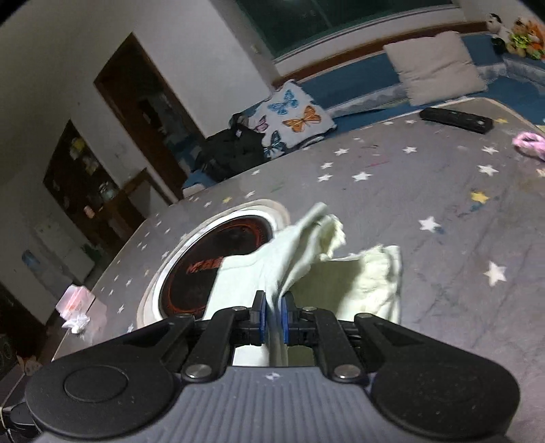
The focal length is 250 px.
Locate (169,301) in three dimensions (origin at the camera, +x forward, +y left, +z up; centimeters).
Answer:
(37.5, 16.6, -10.6)

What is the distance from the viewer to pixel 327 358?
0.202ft

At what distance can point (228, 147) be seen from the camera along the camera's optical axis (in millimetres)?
1659

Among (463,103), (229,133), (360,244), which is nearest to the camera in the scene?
(360,244)

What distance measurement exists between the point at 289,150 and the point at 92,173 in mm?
3209

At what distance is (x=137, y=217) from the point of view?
10.014 feet

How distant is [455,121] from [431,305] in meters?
0.345

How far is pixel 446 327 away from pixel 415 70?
167.7cm

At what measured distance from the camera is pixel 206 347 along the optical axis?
0.220ft

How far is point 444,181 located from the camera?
25.1cm

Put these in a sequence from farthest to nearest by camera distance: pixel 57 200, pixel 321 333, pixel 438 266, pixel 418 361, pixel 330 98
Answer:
pixel 57 200 → pixel 330 98 → pixel 438 266 → pixel 321 333 → pixel 418 361

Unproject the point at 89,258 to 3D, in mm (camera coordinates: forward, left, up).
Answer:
(3835, 3444, -419)

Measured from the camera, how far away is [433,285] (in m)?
0.177

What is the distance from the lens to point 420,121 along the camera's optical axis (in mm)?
386

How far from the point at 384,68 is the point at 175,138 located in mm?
3266

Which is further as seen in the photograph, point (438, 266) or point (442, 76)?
point (442, 76)

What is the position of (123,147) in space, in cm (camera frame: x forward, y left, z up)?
(254.7, 181.4, 107.1)

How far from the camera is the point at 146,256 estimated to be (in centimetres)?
57.9

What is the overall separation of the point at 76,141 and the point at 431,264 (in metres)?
4.114

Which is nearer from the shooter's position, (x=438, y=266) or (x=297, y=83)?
(x=438, y=266)

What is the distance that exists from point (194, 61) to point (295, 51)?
95.0 centimetres

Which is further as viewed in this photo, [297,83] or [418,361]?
[297,83]

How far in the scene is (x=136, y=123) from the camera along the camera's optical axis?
243.1cm
